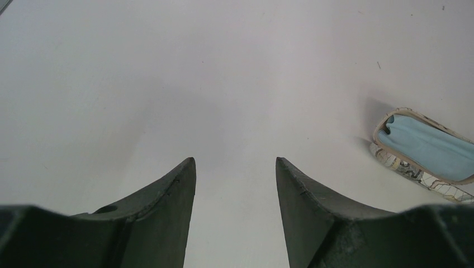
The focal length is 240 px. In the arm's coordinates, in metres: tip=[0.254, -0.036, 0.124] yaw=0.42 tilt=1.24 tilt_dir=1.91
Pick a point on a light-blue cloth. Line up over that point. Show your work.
Light-blue cloth: pixel (441, 153)
Going straight down, the gripper lands at: (211, 189)
Gap right in the picture: about 0.296 m
Gap up in the picture: about 0.050 m
Picture right, in the arm's axes = (cos(yaw), sin(yaw)) = (cos(0.42), sin(0.42)) = (0.913, 0.408)
Picture up, in the arm's axes = (-sin(yaw), cos(yaw)) = (-0.408, 0.913)
Move = gap right * picture right + gap up * picture up = 0.296 * (0.913, 0.408) + 0.050 * (-0.408, 0.913) = (0.250, 0.166) m
Goal = tip + move = (0.254, -0.036) + (0.250, 0.166) = (0.504, 0.130) m
Distance to move = sqrt(0.250^2 + 0.166^2) = 0.300 m
Lined up already (within 0.02 m)? 0.300 >= 0.02, so no
